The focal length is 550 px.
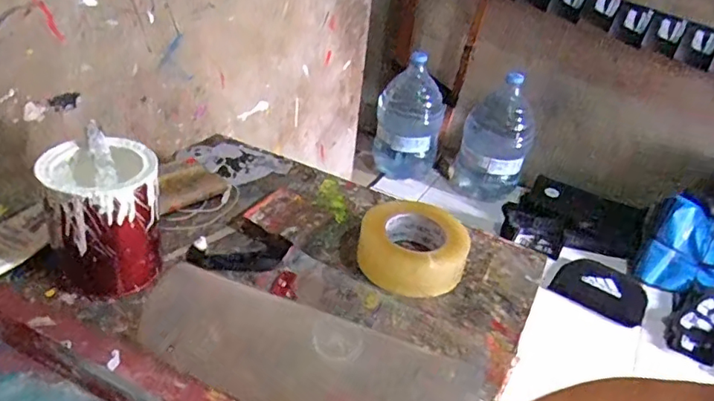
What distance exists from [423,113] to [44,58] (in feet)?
4.658

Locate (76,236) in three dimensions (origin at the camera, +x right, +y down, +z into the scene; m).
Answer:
(-0.273, 0.035, 0.537)

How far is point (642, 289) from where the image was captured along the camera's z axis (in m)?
1.630

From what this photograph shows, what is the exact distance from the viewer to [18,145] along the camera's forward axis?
2.043ft

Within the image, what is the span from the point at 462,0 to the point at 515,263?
125.2 cm

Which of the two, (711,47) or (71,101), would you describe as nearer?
(71,101)

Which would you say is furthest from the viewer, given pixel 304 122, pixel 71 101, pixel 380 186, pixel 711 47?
pixel 380 186

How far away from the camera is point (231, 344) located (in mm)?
520

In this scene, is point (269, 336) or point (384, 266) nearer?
point (269, 336)

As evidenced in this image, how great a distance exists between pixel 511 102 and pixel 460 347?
4.468ft

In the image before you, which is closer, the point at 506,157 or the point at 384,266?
the point at 384,266

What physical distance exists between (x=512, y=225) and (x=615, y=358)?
20.04 inches

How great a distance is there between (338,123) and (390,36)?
2.956 feet

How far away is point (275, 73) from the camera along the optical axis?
101.9 centimetres

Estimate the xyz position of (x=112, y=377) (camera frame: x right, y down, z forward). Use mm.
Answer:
(-207, 150, 466)

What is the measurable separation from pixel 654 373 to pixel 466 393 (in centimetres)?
120.5

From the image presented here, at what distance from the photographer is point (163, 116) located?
2.627 feet

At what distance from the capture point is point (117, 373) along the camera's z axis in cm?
46.5

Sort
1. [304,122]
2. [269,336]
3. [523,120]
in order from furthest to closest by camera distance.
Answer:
1. [523,120]
2. [304,122]
3. [269,336]

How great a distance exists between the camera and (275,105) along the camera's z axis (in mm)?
1058

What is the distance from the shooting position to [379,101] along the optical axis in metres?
1.935

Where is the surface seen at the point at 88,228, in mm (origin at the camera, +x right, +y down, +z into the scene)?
(-258, 27, 529)

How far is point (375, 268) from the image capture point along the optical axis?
65.3 centimetres
